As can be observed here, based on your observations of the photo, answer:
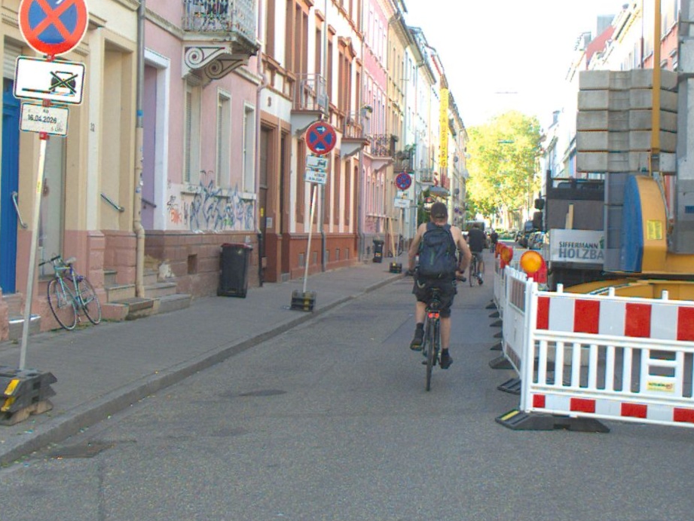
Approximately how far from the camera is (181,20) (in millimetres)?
21630

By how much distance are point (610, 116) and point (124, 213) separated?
24.8ft

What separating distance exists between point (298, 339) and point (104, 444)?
8.30m

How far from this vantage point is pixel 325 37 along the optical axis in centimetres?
3878

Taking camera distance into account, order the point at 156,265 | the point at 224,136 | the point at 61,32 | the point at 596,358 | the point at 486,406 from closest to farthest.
1. the point at 61,32
2. the point at 486,406
3. the point at 596,358
4. the point at 156,265
5. the point at 224,136

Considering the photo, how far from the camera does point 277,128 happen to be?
3122 centimetres

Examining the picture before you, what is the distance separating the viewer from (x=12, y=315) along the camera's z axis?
579 inches

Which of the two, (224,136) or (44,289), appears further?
(224,136)

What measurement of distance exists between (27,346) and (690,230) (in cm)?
855

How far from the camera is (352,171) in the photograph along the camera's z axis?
46.6 meters

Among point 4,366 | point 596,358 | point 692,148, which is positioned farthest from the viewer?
point 692,148

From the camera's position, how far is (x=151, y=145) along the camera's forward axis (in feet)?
68.7

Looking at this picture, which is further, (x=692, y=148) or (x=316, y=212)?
(x=316, y=212)

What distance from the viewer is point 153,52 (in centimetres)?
1986

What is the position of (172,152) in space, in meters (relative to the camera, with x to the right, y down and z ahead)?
(-3.04, -1.79, 21.27)

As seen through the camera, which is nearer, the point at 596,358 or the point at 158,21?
the point at 596,358

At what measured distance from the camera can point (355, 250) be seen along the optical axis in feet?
160

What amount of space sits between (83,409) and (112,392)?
97 centimetres

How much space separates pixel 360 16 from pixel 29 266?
34.9 metres

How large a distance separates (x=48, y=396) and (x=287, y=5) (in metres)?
23.2

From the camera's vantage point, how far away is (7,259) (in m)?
15.1

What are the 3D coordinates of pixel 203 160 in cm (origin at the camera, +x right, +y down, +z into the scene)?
(-277, -184, 2340)

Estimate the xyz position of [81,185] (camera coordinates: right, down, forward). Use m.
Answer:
(-3.65, -0.99, 16.79)
